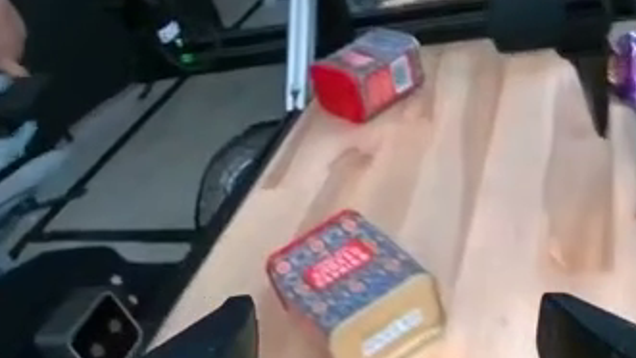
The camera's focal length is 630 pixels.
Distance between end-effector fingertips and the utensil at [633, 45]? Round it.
approximately 0.31 m
